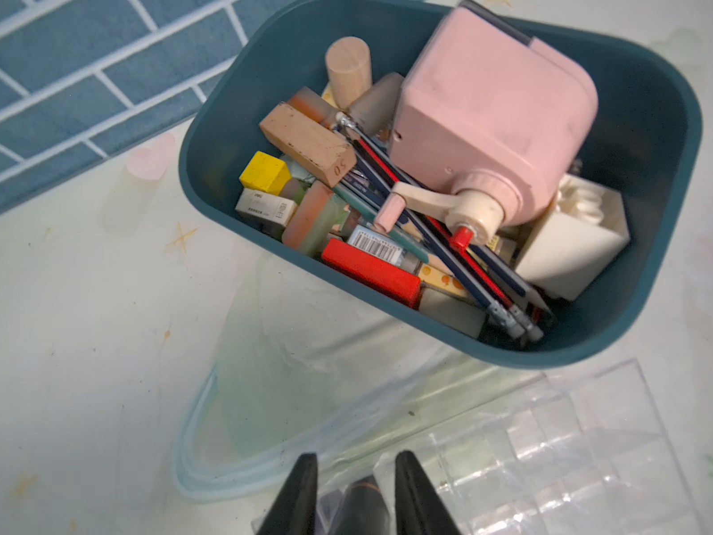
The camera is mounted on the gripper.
camera to pixel (149, 53) distance pls
I need it in centimetres. -> 25.4 centimeters.
Which lies at a shorter distance from the camera: pixel (669, 22) or pixel (396, 335)? -> Pixel (396, 335).
How far back from the lens is pixel (149, 333) in centimetres? -> 22.2 centimeters.
What's the distance from my viewpoint to pixel (34, 345) in centimetres? -> 23.8 centimeters.
